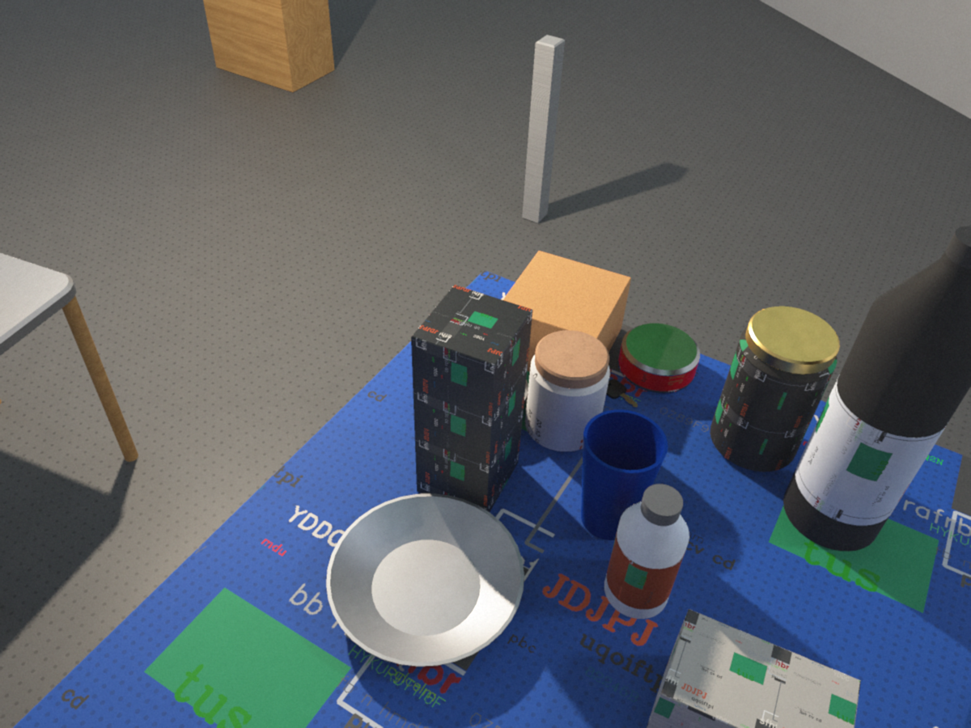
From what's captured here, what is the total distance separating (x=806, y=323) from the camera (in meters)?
0.737

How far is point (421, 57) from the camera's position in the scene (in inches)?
129.08

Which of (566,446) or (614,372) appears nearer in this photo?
(566,446)

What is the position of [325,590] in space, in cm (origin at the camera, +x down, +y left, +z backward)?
(19.3, 13.6, -68.8)

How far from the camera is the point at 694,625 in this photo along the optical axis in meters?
0.595

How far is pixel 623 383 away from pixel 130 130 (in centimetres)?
245.1

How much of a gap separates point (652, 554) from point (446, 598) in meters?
0.181

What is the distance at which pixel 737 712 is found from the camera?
549 mm

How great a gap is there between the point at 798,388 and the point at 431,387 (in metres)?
0.325

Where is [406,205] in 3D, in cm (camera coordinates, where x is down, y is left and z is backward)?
(-48.7, 24.1, -247.0)

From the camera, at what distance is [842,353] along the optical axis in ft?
6.686

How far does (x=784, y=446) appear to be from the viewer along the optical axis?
768mm

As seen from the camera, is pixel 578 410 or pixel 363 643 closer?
pixel 363 643

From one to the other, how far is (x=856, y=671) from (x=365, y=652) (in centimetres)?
39.6

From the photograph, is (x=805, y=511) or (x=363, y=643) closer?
(x=363, y=643)

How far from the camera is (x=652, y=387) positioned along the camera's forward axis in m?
0.866

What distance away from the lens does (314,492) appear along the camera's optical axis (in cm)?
76.3
